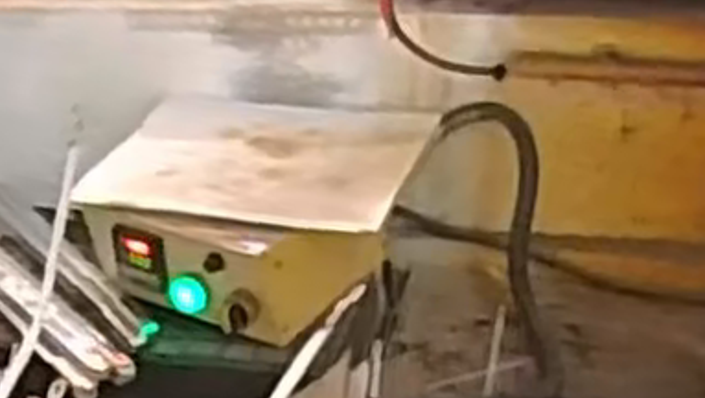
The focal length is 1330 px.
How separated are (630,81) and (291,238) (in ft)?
1.072

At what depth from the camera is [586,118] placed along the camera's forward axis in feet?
3.675

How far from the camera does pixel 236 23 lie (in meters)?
1.151

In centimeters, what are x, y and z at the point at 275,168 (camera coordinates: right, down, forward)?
(-6.1, -2.4, 104.7)

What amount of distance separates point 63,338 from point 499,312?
365 mm

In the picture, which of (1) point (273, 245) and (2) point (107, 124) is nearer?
(1) point (273, 245)

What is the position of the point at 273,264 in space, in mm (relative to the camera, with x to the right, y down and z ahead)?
(-59, 48, 984)

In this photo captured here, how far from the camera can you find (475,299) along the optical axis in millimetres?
1151

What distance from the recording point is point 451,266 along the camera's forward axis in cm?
119.4

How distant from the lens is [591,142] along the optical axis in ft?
3.698

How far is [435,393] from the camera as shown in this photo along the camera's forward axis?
1018 mm

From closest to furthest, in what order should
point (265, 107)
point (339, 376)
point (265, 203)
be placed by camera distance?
point (339, 376) < point (265, 203) < point (265, 107)

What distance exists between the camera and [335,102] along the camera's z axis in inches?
45.86

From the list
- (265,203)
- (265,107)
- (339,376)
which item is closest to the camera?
(339,376)

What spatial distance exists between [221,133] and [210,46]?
94 millimetres

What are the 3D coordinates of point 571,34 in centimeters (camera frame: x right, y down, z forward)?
(18.0, -13.5, 109.0)

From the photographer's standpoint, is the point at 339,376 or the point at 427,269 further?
the point at 427,269

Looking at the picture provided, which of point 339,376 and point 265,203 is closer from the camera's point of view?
point 339,376

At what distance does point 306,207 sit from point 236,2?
0.242 m

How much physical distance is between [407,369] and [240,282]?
6.26 inches

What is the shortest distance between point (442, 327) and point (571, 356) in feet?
0.370

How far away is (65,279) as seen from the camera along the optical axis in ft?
3.543

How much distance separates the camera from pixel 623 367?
1.050m
